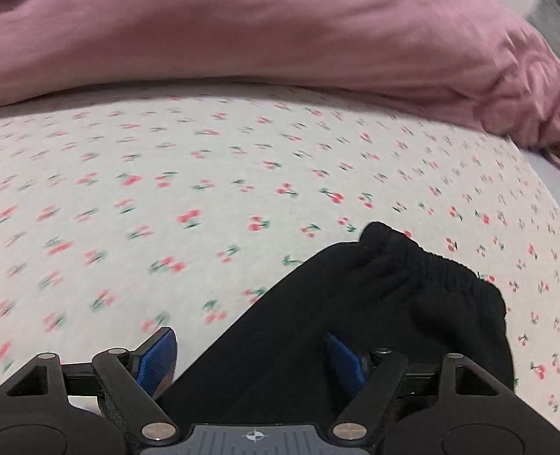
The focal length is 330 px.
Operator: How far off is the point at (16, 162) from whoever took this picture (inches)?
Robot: 8.6 in.
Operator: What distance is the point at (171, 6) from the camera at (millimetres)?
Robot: 254 mm.
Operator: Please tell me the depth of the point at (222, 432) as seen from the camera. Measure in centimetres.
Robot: 5.3 cm.
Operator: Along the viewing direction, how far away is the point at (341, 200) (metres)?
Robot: 0.237 m.
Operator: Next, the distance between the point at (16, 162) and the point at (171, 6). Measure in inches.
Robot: 8.3 in.
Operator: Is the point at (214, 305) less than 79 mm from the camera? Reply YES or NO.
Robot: NO.
